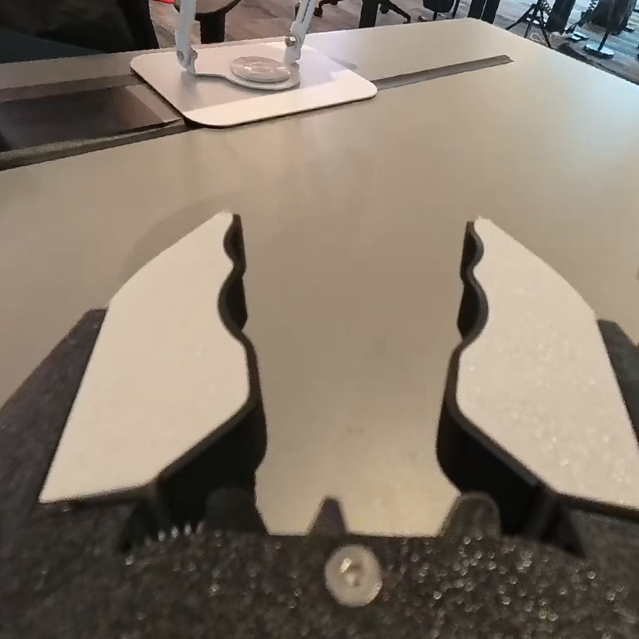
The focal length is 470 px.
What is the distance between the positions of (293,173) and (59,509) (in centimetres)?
33.7

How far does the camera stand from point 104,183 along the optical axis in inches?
13.05

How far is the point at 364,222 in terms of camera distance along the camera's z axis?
337 mm

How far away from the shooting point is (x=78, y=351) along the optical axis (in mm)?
85

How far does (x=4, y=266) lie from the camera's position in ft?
0.896

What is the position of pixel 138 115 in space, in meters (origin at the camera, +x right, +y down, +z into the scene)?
(-0.154, -0.181, 0.397)

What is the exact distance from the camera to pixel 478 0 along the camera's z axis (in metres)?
2.836

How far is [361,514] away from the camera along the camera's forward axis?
8.20 inches

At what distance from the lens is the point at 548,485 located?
0.064 metres

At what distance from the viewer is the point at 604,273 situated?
33.0cm

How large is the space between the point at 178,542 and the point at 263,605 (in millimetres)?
12

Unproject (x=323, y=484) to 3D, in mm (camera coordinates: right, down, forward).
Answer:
(3, 68, 215)

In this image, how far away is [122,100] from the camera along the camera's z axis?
0.409 metres

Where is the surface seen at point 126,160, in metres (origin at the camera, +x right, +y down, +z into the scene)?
(-0.143, -0.124, 0.352)
